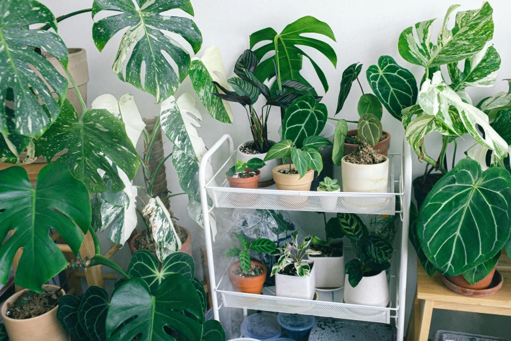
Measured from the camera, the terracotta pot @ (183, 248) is 1.70 m away.
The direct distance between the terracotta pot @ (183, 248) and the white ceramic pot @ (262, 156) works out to 0.34 m.
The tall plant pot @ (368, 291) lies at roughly 1.49 m from the camera.
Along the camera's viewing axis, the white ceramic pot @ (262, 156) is 1.56 m out.
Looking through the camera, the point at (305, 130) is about 1.48 m away.
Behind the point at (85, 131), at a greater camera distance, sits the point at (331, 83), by 0.28 m.
